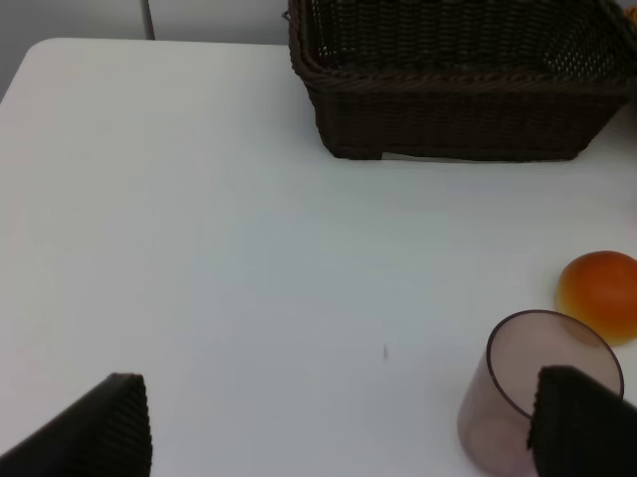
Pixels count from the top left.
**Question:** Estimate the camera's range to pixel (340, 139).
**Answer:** 0.523 meters from the camera.

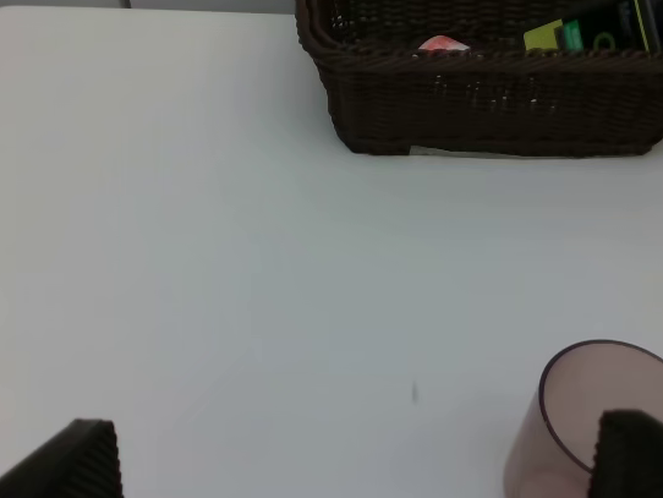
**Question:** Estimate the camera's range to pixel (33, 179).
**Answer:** 0.512 meters from the camera.

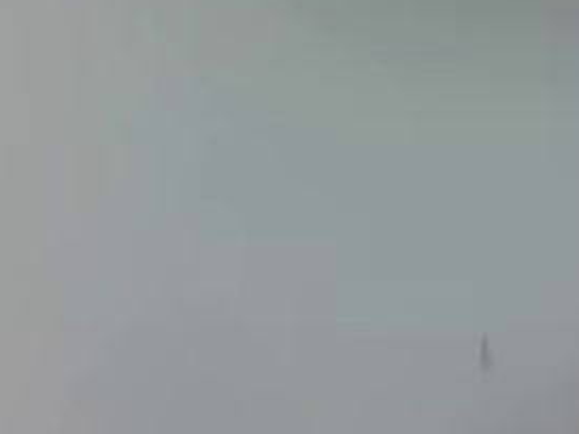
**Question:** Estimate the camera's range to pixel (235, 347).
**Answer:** 0.421 meters from the camera.

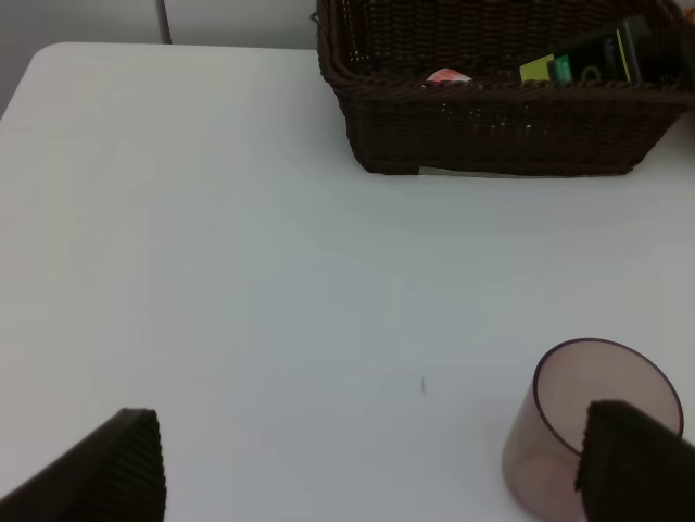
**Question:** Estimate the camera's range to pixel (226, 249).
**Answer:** 0.484 meters from the camera.

